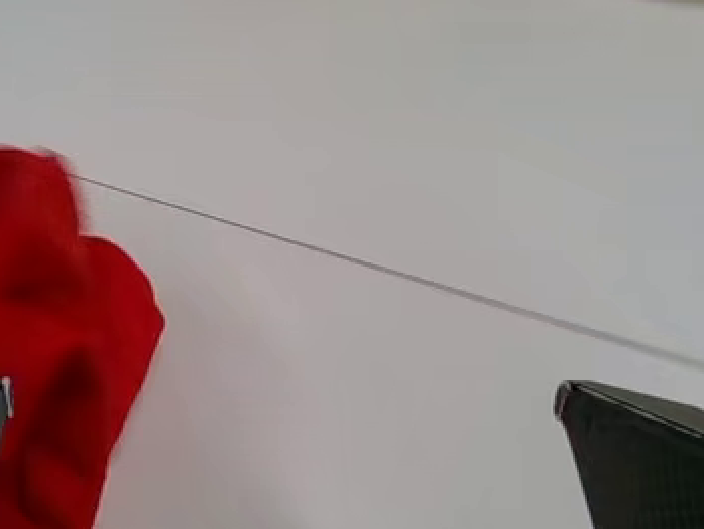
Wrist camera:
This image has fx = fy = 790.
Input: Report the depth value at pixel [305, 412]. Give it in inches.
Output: About 6.8in.
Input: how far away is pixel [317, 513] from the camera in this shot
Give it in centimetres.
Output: I'd estimate 15.1cm.
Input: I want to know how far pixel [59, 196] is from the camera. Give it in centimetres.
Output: 16.2cm from the camera.
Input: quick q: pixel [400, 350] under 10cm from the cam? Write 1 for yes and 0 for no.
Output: 0
